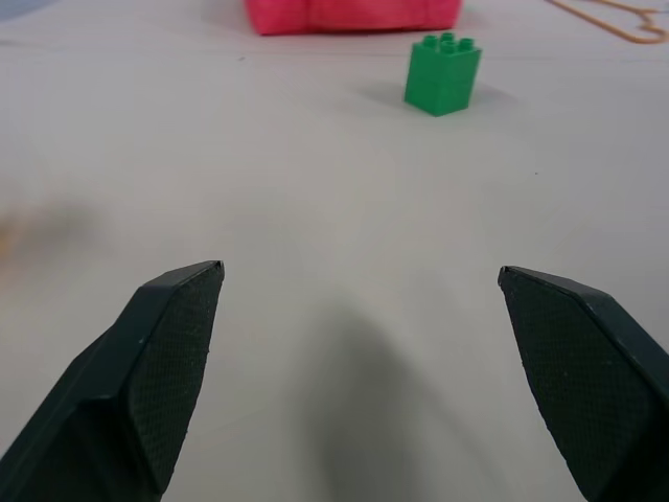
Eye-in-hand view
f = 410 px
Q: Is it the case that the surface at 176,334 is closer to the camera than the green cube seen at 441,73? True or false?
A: True.
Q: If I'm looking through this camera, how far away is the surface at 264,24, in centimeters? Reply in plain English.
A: Seen from the camera, the surface at 264,24 lies at a depth of 37.7 cm.
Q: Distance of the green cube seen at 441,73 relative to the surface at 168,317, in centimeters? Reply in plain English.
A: The actual distance between the surface at 168,317 and the green cube seen at 441,73 is close to 22.2 cm.
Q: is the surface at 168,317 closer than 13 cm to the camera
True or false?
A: True.
